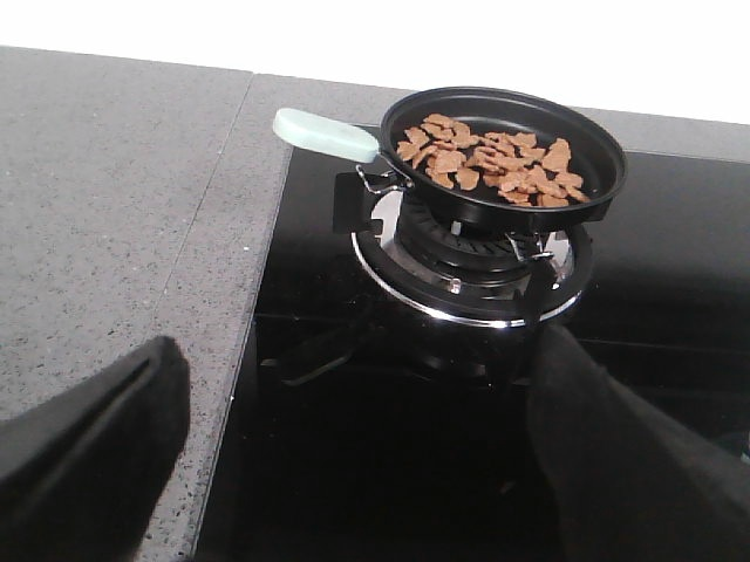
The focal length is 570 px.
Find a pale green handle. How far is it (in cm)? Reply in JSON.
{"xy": [308, 131], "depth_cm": 31.0}
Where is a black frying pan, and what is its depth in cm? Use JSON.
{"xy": [488, 110], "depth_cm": 45.3}
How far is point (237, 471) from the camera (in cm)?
28.4
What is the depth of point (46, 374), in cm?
31.9
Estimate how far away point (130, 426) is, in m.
0.083
